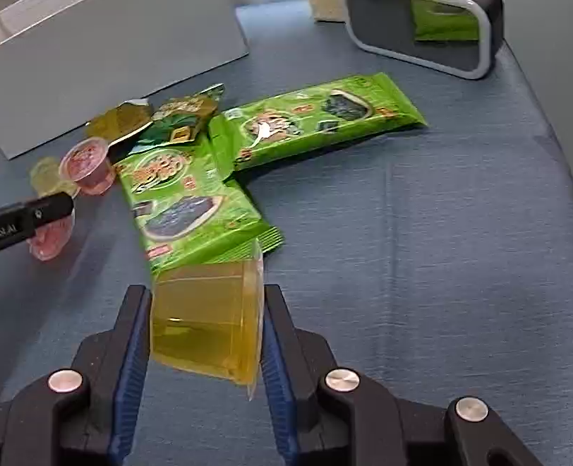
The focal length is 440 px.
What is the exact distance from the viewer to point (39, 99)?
1.183 feet

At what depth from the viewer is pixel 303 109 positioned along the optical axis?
30.6 centimetres

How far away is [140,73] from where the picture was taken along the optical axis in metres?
0.38

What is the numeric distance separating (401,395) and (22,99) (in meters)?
0.41

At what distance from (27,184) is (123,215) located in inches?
5.60

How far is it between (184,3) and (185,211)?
0.21m

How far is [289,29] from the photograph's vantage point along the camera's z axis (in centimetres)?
42.9

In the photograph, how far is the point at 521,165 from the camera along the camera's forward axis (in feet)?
0.83

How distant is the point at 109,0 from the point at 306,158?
0.23 meters

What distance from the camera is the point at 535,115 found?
0.906ft

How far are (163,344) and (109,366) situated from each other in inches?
1.52

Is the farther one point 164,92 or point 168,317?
point 164,92

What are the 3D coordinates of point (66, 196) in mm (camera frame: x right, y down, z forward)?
(-152, -23, 273)

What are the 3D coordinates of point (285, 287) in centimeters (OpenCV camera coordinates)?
(0.0, 3.0, 23.9)

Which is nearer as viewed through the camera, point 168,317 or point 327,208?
point 168,317

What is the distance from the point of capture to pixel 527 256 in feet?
0.71

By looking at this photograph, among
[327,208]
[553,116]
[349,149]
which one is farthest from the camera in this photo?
[553,116]

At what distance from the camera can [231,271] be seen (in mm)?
123

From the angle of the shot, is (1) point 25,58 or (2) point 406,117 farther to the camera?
(1) point 25,58

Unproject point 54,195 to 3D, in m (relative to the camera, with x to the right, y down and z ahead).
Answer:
(-0.156, -0.023, 0.263)

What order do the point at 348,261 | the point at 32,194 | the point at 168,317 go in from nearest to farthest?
1. the point at 168,317
2. the point at 348,261
3. the point at 32,194

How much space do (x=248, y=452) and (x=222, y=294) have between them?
11.0 centimetres

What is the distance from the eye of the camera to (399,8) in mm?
310
